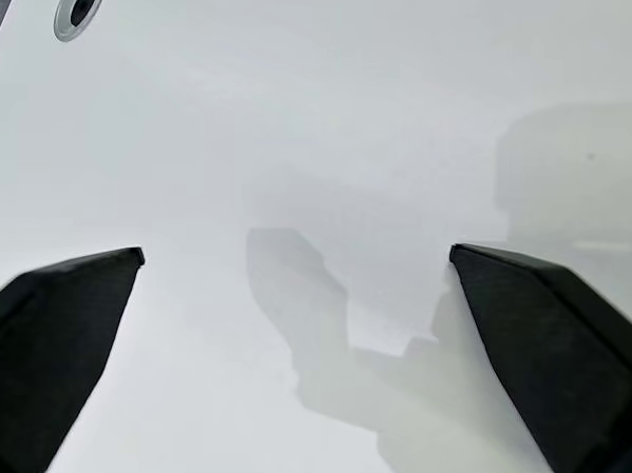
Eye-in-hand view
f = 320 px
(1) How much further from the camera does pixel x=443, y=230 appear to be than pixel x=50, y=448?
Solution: 4.4 centimetres
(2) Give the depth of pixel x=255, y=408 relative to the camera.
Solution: 12.6 centimetres
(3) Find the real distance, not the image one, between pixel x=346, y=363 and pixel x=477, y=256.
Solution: 5.9 centimetres
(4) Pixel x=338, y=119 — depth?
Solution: 13.6 centimetres
